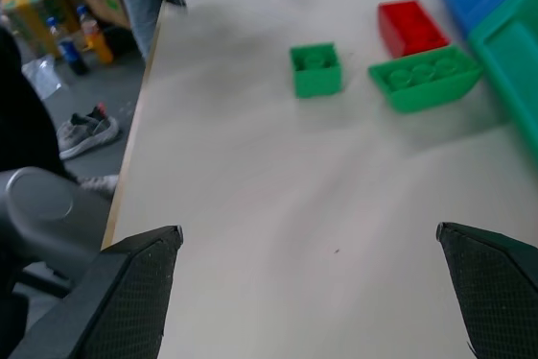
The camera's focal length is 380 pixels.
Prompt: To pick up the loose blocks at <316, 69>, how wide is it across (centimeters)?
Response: 3.0 cm

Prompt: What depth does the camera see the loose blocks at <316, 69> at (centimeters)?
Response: 24.7 cm

